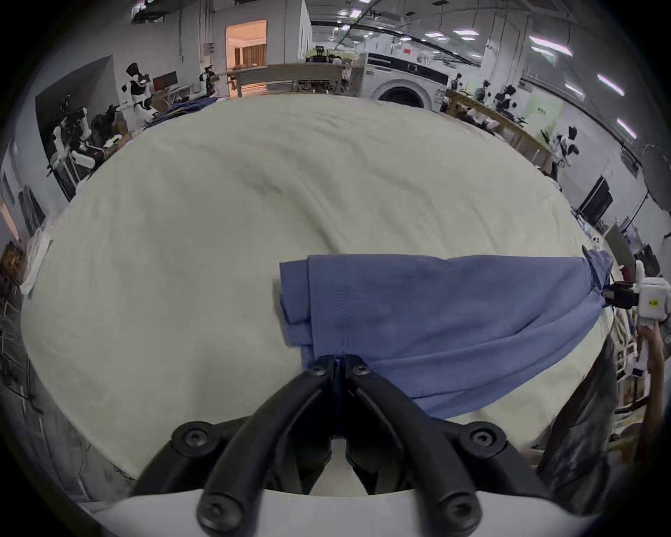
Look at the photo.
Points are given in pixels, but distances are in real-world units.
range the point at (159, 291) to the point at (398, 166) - 12 inches
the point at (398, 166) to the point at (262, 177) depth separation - 2 inches
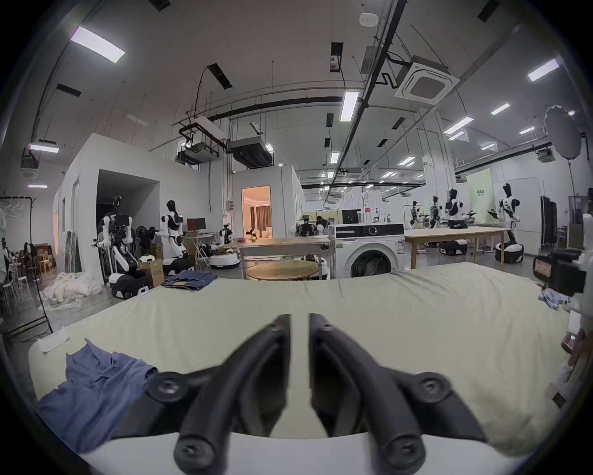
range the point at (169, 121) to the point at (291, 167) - 195 inches
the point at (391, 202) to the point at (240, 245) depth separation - 216 inches
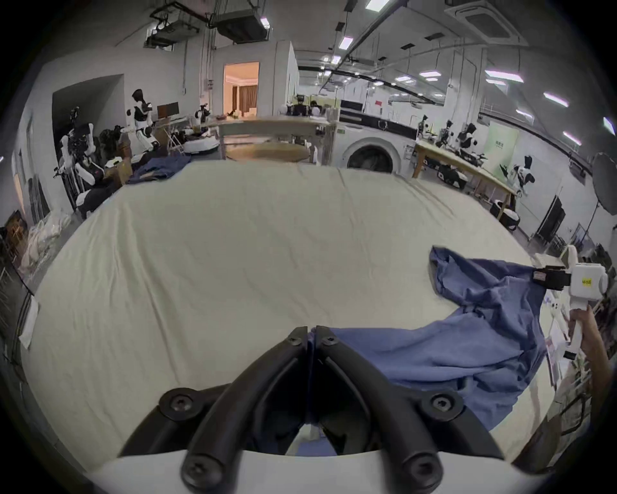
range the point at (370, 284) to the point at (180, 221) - 17 inches
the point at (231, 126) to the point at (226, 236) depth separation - 28 inches
